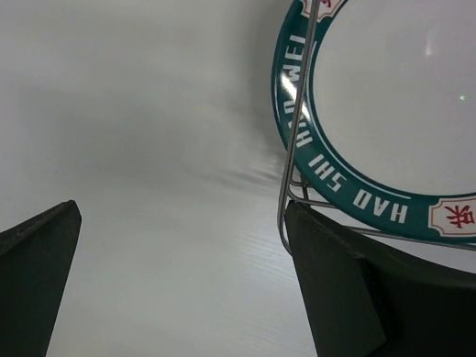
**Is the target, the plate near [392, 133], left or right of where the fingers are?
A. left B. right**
B. right

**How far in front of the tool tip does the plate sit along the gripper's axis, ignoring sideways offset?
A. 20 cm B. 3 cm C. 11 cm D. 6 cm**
C. 11 cm

